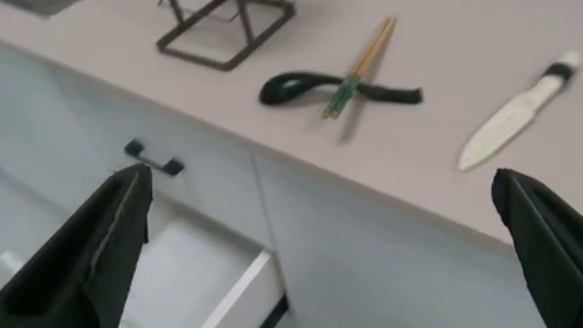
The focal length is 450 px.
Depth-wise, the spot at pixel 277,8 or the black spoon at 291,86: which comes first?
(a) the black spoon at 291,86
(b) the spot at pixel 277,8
a
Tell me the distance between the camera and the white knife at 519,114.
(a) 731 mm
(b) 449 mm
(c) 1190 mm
b
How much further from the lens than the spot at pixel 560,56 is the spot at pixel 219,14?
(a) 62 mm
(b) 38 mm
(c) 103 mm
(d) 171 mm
c
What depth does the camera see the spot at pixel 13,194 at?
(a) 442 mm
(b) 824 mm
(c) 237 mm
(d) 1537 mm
d
